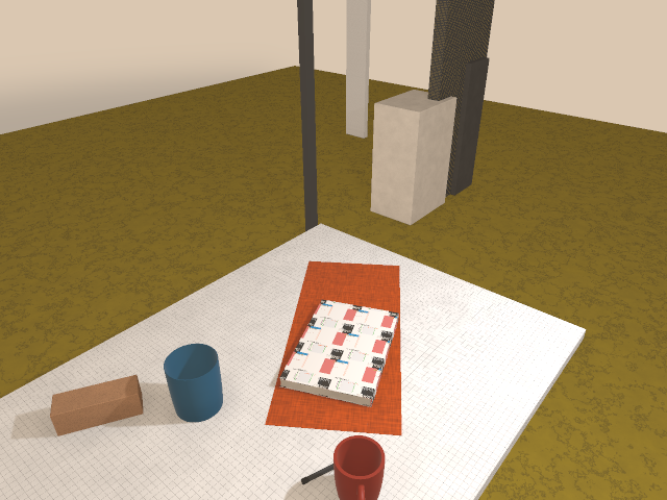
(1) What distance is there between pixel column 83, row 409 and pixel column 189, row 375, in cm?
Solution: approximately 16.9 centimeters
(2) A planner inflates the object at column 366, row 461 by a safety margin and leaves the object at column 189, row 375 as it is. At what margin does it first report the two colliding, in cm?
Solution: approximately 23.4 centimeters
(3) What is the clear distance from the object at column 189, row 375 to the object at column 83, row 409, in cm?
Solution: approximately 4.9 centimeters
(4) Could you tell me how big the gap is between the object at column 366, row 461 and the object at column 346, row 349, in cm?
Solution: approximately 12.5 centimeters
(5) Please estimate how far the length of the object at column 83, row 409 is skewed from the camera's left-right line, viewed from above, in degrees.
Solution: approximately 20 degrees
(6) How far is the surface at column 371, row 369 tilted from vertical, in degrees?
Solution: approximately 90 degrees
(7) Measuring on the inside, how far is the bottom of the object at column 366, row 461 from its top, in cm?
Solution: approximately 6.9 centimeters
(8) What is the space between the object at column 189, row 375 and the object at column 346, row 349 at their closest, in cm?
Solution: approximately 9.8 centimeters
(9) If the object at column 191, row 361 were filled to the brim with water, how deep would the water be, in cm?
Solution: approximately 9.3 centimeters
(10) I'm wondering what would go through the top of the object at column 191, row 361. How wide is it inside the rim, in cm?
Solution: approximately 8.4 centimeters
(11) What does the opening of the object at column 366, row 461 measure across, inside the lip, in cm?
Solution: approximately 6.1 centimeters
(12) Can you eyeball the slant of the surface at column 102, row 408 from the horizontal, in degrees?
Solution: approximately 89 degrees
